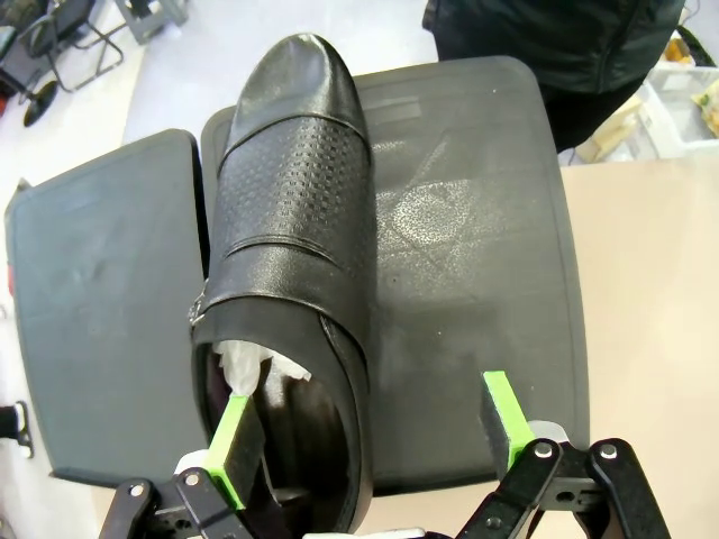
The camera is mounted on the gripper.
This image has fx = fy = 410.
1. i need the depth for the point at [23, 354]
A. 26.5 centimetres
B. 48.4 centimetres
A. 26.5 centimetres
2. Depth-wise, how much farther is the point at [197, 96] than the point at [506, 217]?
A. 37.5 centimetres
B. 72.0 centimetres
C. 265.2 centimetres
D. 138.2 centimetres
D. 138.2 centimetres
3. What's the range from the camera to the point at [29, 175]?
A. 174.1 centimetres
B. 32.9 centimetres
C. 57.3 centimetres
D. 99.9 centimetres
A. 174.1 centimetres
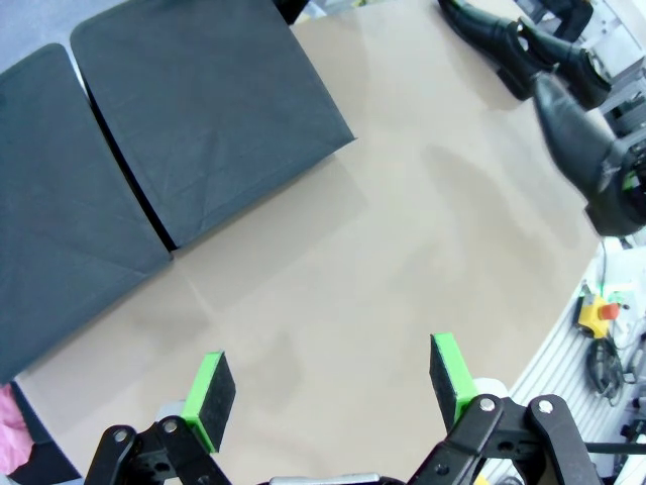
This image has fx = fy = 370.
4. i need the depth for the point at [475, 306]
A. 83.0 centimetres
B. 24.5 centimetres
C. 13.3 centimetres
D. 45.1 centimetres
D. 45.1 centimetres
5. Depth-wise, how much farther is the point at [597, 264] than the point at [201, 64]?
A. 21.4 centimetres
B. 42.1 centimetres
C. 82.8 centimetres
B. 42.1 centimetres
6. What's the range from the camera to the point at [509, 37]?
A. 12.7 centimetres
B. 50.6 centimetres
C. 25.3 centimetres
B. 50.6 centimetres
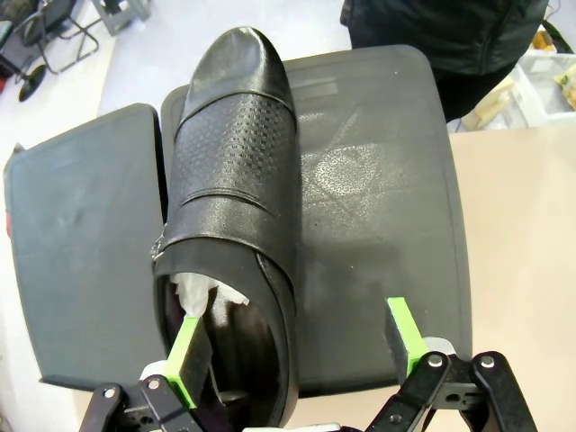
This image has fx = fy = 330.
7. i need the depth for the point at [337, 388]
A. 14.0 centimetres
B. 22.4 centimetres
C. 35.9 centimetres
B. 22.4 centimetres
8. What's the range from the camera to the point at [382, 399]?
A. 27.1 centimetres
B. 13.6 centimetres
A. 27.1 centimetres
